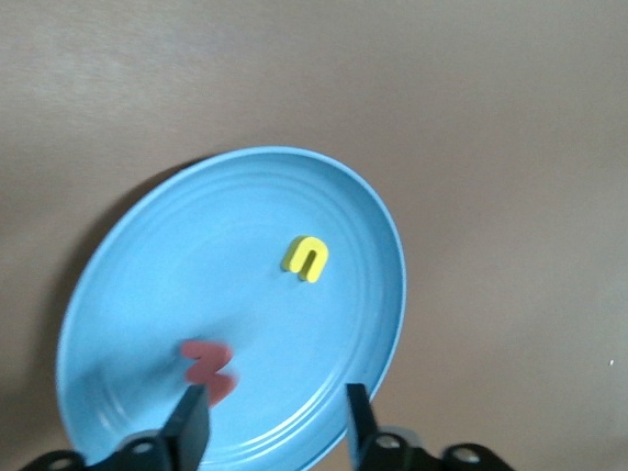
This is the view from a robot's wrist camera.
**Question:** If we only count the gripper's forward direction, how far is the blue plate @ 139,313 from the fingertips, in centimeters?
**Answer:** around 3.9 centimeters

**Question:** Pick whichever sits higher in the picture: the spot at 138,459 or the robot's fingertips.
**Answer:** the robot's fingertips

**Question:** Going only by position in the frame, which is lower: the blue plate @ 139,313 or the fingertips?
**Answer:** the fingertips

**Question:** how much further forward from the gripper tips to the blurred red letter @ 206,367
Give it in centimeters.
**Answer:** around 5.3 centimeters

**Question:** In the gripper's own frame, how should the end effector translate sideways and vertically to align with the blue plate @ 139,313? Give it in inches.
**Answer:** left 2.6 inches; up 1.0 inches

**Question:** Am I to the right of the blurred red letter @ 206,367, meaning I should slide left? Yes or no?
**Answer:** yes

